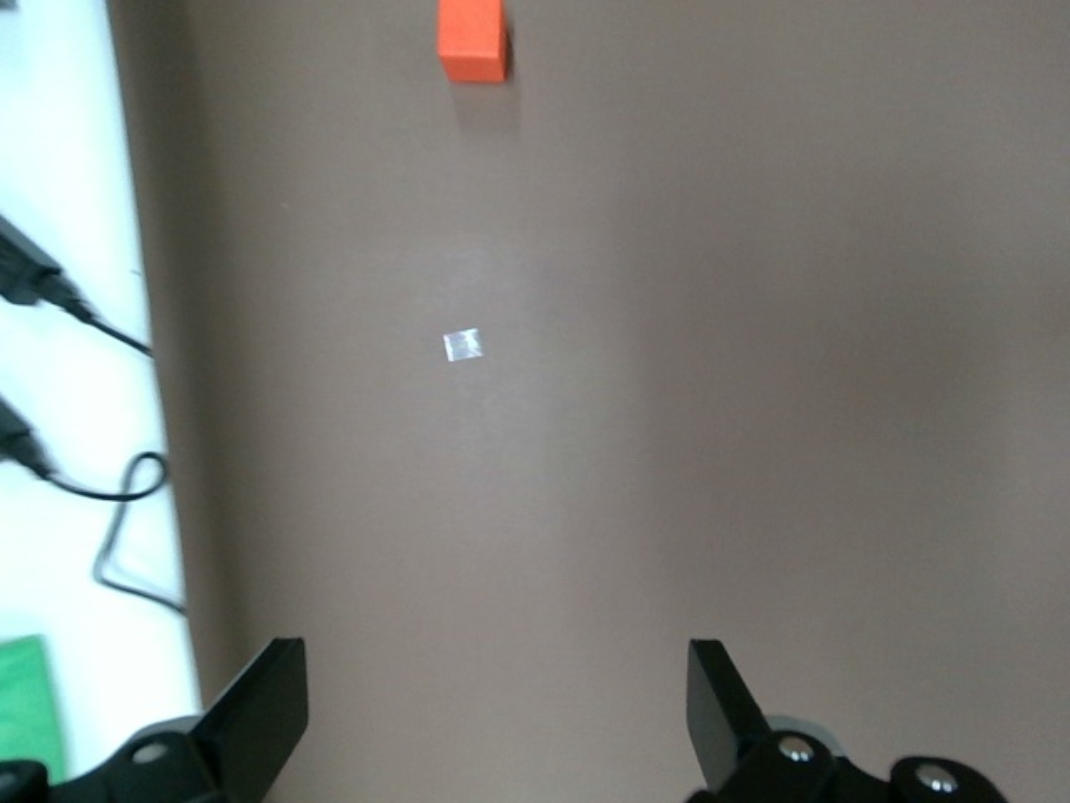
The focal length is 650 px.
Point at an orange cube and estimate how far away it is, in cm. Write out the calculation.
Location: (472, 39)
Opposite edges: (437, 41), (509, 41)
Size in the image = 509 − 437 = 72 px
Real size ≈ 5.7 cm
Distance = focal length × real size ÷ size in the image = 650 × 5.7 ÷ 72 = 51.5 cm
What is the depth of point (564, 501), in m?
0.576
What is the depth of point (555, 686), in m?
0.589
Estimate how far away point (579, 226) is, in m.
0.558
